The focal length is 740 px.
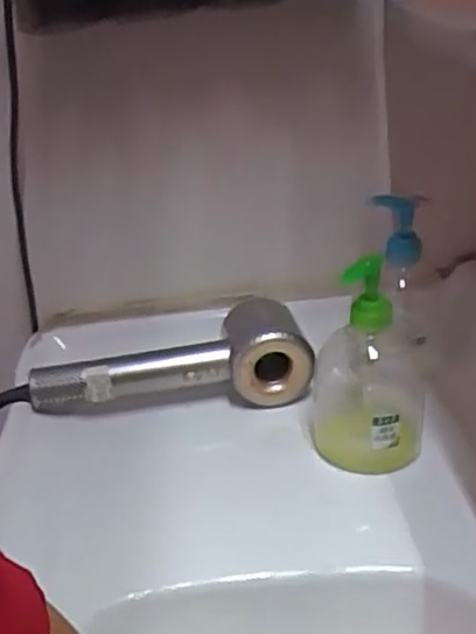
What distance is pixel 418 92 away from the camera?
2.057 ft

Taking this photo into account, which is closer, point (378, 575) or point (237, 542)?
point (378, 575)

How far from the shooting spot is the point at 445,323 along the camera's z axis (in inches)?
29.50

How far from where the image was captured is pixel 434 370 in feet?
2.355

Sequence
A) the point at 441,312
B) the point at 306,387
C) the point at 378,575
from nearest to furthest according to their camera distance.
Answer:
the point at 378,575 → the point at 306,387 → the point at 441,312

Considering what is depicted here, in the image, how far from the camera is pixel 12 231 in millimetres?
742

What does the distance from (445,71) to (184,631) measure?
17.43 inches

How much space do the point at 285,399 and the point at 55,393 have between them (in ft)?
0.686

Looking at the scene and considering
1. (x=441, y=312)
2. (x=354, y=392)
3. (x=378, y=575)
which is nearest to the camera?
(x=378, y=575)

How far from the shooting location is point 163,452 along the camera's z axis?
0.687m

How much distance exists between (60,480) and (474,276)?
17.78 inches

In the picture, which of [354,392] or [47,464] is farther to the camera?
[47,464]

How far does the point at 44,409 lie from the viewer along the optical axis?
2.184 feet

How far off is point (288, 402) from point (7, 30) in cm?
40.2

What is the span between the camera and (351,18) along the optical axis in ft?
1.928

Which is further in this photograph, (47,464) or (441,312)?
(441,312)

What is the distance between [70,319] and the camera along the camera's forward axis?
0.801 meters

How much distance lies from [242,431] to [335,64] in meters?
0.326

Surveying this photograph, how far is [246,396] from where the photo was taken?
26.44 inches

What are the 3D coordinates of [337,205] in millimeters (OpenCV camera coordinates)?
(95, -106, 733)

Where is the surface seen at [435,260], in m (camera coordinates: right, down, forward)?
(0.210, -0.059, 0.814)

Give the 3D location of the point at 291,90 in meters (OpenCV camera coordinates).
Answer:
(0.043, -0.186, 0.629)

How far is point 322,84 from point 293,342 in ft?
0.712
